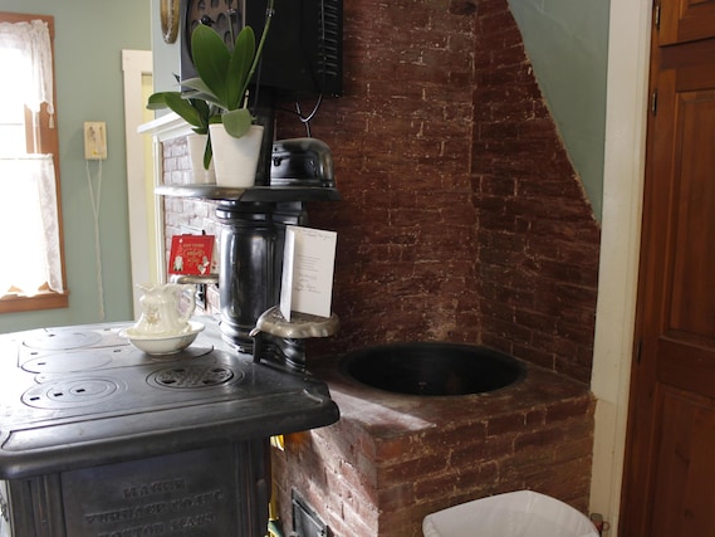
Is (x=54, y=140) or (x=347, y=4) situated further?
(x=54, y=140)

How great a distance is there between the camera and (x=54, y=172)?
13.5 feet

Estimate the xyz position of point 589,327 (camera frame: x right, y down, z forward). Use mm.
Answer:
(726, 184, 2065)

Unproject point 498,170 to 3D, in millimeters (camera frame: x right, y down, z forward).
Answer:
(514, -358, 2412)

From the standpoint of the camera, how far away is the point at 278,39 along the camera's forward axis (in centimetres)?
202

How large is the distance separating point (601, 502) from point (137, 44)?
3.77 m

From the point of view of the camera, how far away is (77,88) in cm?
415

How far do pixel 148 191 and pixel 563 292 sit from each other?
3.07 m

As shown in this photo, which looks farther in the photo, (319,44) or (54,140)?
(54,140)

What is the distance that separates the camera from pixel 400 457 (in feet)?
5.55

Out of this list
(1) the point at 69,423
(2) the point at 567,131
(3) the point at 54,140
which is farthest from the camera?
(3) the point at 54,140

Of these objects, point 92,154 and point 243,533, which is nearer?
point 243,533

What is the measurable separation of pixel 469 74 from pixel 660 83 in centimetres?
81

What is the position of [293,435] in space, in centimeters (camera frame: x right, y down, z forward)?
(-20, 53, 210)

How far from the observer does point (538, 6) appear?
2.18 m

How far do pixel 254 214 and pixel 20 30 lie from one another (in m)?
2.94

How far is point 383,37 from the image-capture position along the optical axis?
7.63 ft

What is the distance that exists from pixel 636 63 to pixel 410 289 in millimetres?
1091

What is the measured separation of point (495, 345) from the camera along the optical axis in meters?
2.51

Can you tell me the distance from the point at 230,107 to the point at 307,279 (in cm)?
51

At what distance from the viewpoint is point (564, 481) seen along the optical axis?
201 cm

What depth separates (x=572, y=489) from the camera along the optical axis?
6.68 ft

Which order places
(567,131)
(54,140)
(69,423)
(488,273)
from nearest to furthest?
(69,423)
(567,131)
(488,273)
(54,140)
